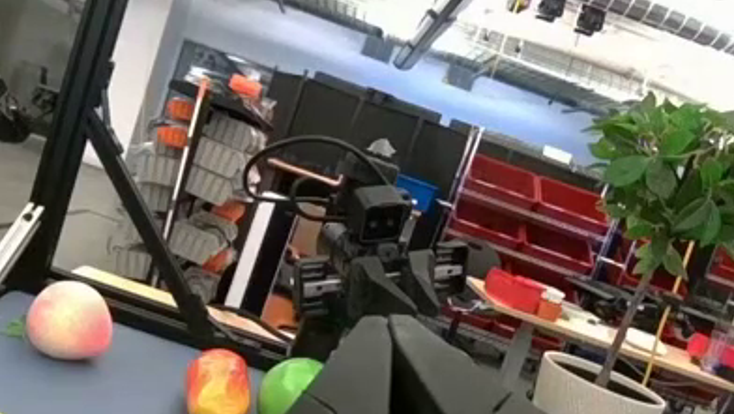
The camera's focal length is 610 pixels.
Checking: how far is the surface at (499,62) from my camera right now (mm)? It's about 4994mm away.
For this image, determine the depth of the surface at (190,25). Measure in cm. The surface at (190,25) sits about 514.0cm away.
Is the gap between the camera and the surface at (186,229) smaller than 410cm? yes
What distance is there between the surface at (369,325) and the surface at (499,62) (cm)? ~514.0cm
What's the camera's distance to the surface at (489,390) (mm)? Roughly 74mm.
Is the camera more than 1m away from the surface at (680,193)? no
